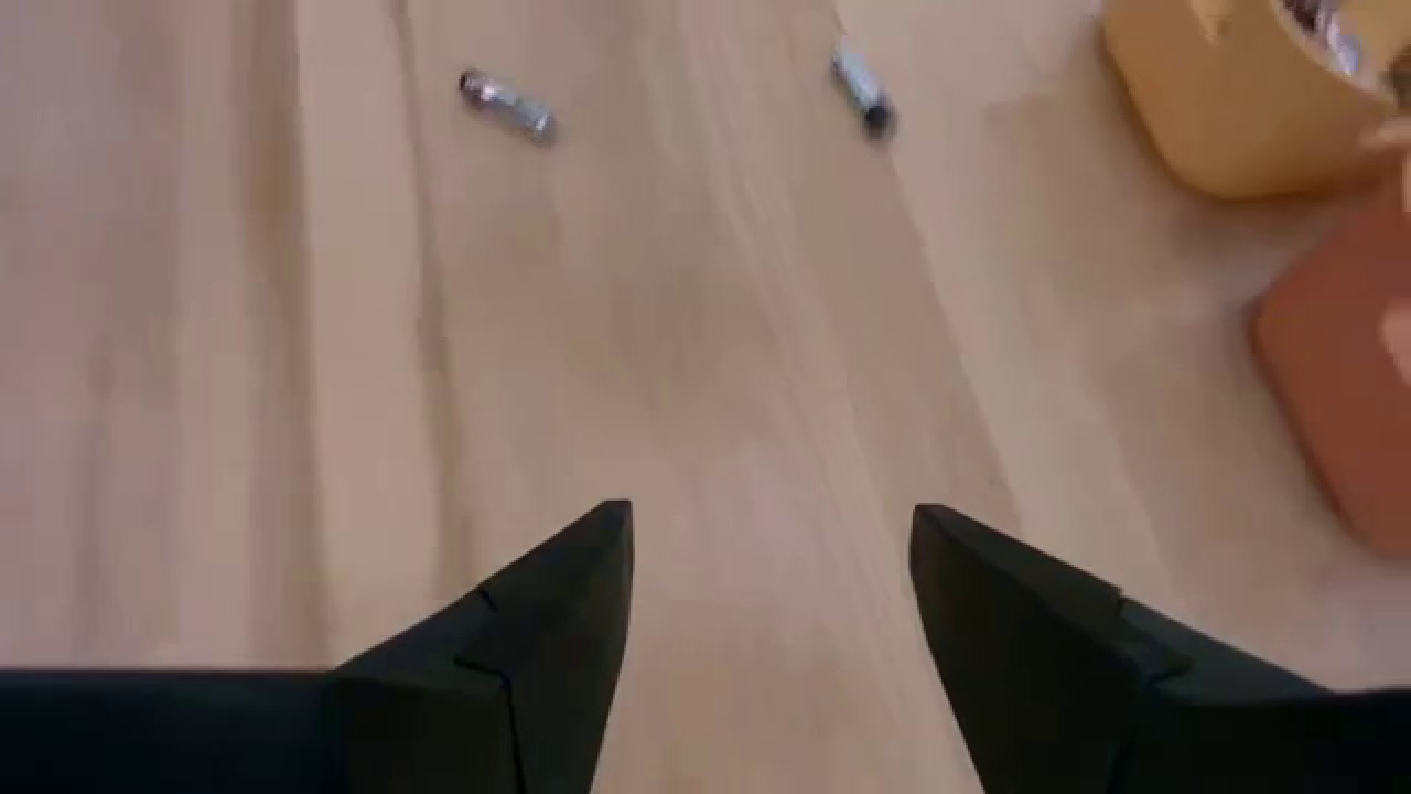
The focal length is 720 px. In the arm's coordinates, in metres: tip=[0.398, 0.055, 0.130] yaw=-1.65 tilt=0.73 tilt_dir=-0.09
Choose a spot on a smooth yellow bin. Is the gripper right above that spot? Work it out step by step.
Smooth yellow bin: pixel (1262, 120)
Going straight down, the gripper lands at: (738, 603)
Offset right in the picture ≈ 0.182 m
Offset up in the picture ≈ 0.158 m
Picture right, in the arm's axes = (cos(yaw), sin(yaw)) = (cos(-1.65), sin(-1.65)) = (-0.079, -0.997)
Picture up, in the arm's axes = (-sin(yaw), cos(yaw)) = (0.997, -0.079)
Move = offset right * picture right + offset up * picture up = 0.182 * (-0.079, -0.997) + 0.158 * (0.997, -0.079) = (0.143, -0.194) m
New position = tip + move = (0.398, 0.055) + (0.143, -0.194) = (0.541, -0.139) m
Length of the move = sqrt(0.143^2 + (-0.194)^2) = 0.241 m
Lined up (within 0.02 m)? 0.241 >= 0.02, so no
